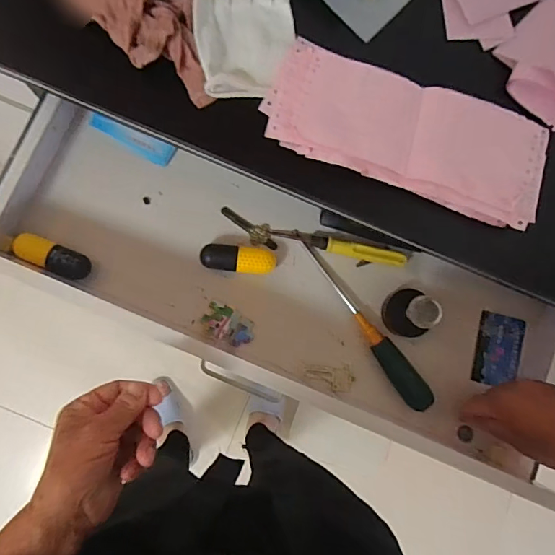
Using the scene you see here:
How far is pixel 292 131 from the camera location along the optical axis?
0.41 m

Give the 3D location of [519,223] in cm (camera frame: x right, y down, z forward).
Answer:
(22.8, -5.1, 42.6)

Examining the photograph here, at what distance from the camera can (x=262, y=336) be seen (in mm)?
536

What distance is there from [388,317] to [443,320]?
0.222 feet

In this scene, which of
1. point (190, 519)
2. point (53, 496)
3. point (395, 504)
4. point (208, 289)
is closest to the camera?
point (53, 496)

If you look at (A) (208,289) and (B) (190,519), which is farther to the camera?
(A) (208,289)

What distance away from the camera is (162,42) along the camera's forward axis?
15.75 inches

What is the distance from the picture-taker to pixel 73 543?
315 mm

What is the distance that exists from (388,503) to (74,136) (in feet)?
4.31

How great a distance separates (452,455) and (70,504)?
0.33 metres

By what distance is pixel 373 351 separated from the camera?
0.54m

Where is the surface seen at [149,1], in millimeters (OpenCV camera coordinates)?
(-120, -260, 402)

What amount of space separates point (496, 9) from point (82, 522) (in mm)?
598

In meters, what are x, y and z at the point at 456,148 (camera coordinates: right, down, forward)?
(0.172, -0.124, 0.430)

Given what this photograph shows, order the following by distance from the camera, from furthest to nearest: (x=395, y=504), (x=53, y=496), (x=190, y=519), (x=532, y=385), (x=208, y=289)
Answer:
(x=395, y=504) > (x=208, y=289) > (x=532, y=385) > (x=190, y=519) > (x=53, y=496)

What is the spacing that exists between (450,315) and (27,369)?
4.680 feet

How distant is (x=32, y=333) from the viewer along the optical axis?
1.46m

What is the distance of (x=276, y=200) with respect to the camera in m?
0.55

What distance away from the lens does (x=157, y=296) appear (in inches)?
20.89

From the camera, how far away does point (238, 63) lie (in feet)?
1.40

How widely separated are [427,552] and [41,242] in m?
1.36

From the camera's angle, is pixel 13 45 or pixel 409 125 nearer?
pixel 409 125

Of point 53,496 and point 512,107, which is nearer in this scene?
point 53,496
